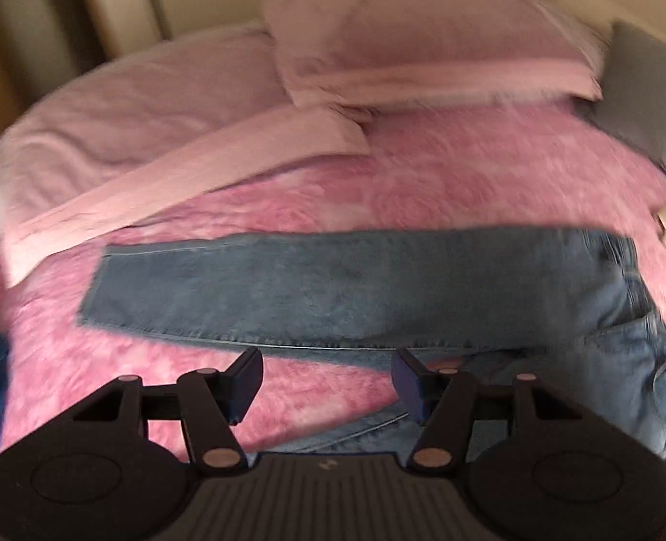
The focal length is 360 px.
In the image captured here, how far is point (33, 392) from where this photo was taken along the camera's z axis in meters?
0.402

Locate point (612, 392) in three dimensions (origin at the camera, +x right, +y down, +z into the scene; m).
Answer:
(0.356, 0.155, 0.335)

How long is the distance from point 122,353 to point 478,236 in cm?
56.0

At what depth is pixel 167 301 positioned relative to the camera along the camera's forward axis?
0.493 metres

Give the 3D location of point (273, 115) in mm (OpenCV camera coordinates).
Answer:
(-99, -256, 554)

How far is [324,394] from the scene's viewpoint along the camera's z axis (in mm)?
404

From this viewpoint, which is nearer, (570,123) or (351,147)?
(351,147)

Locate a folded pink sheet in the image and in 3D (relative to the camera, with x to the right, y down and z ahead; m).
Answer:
[180, 172], at (-0.255, -0.164, 0.551)

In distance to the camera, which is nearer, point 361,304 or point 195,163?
point 361,304

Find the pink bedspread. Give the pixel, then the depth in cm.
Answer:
(431, 187), 59.0 cm

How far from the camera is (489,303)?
17.53 inches

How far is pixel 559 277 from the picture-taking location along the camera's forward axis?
0.452 metres

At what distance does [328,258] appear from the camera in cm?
51.8

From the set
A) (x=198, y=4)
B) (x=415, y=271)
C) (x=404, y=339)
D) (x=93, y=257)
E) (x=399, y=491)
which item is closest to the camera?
(x=399, y=491)

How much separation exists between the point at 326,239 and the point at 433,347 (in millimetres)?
227

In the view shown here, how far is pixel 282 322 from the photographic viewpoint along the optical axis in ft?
1.516

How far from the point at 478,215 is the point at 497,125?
296 millimetres

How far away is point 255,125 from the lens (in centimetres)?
55.1

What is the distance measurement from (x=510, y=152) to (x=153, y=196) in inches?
26.65
